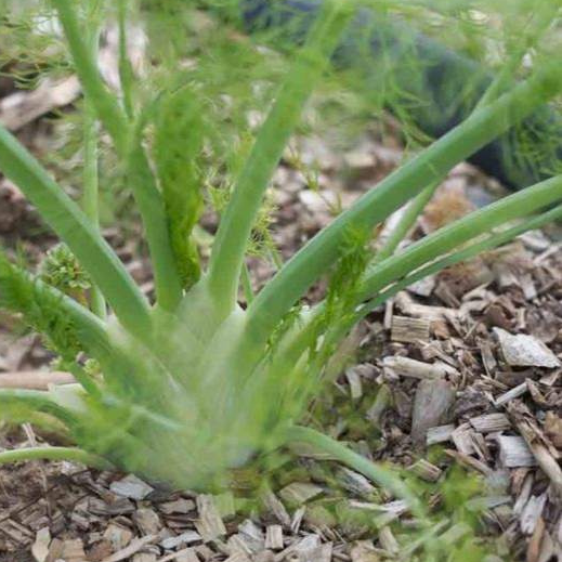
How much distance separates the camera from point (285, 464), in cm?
About 85.0 centimeters.
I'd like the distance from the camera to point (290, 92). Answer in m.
I'd say 0.722 meters.
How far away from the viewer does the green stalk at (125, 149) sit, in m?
Roughly 0.744 meters from the viewpoint.
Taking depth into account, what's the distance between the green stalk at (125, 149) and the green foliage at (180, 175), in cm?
I get 3.6 centimeters.
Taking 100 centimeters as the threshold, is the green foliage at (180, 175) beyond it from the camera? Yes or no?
no
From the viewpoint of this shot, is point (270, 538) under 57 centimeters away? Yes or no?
no
